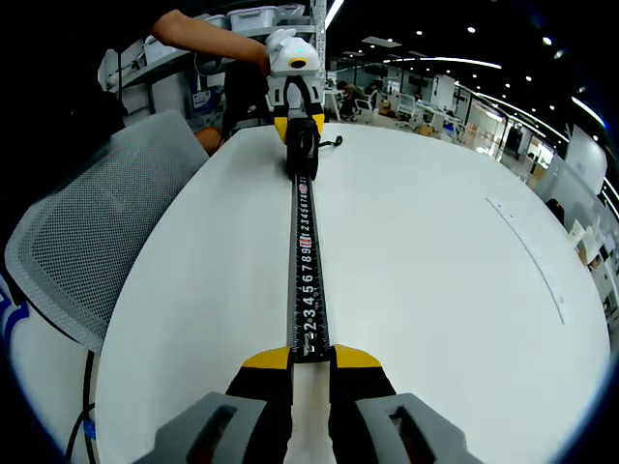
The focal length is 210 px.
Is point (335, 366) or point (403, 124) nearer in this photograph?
point (335, 366)

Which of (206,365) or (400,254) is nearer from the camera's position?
(206,365)

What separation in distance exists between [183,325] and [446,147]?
2.653 ft

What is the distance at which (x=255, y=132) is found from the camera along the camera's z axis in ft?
1.622

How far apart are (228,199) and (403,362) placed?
0.263 metres

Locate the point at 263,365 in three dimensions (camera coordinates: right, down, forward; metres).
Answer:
(-0.022, 0.054, 0.080)

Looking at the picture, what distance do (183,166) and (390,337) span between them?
42.3cm

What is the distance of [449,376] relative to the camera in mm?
107

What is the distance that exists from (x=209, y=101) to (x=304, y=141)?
2.319 metres

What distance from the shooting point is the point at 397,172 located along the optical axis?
0.326m

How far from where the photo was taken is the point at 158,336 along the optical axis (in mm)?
120

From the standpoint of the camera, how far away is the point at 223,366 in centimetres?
11.4

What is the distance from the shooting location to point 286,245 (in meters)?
0.195

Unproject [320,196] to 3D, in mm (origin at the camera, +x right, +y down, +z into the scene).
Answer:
(11, -64, 255)

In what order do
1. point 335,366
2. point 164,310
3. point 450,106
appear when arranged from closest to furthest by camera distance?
point 335,366 → point 164,310 → point 450,106

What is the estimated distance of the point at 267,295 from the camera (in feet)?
0.516

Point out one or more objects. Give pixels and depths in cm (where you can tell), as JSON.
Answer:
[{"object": "grey mesh chair", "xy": [87, 252]}, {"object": "blade", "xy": [305, 270], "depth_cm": 16.1}]

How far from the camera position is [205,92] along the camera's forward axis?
1.559 metres
